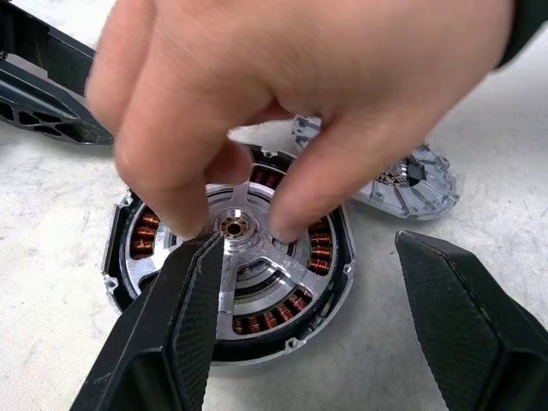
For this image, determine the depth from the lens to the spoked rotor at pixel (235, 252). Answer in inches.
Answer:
4.7 in from the camera.
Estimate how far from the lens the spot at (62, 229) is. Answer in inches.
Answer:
It's roughly 5.7 in from the lens.
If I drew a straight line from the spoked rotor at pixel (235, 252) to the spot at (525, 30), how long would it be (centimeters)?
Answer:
approx 9.7 cm
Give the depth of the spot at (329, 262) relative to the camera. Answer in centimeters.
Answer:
Somewhere near 12.2 cm.
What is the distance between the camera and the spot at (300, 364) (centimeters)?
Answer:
About 12.2 cm from the camera.
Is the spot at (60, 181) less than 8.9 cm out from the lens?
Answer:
nope
